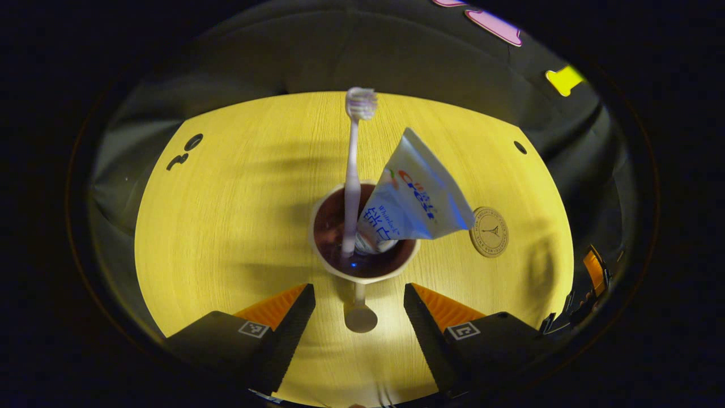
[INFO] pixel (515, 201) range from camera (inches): 10.7
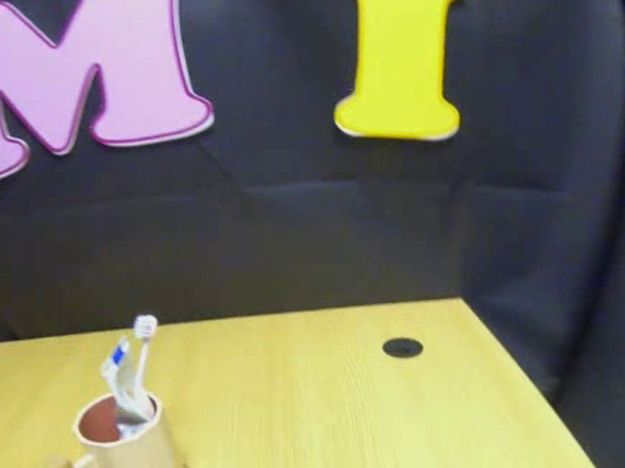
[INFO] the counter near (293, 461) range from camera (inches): 14.9
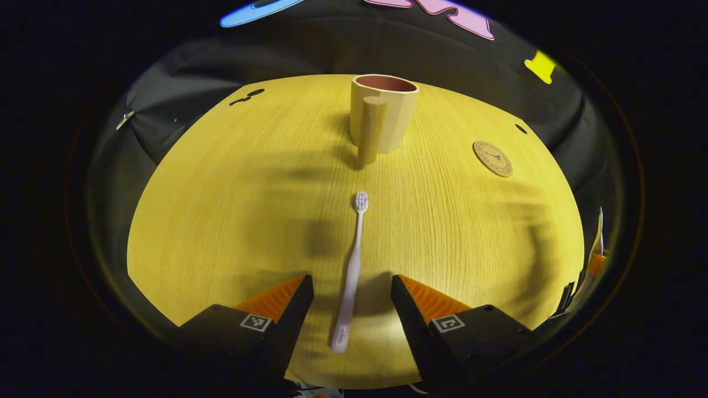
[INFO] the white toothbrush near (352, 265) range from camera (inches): 5.7
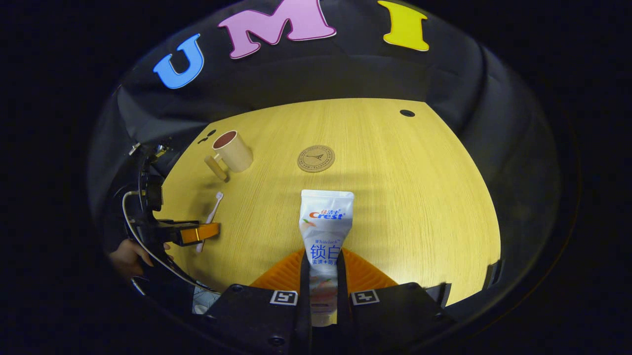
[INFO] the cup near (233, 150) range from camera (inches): 13.6
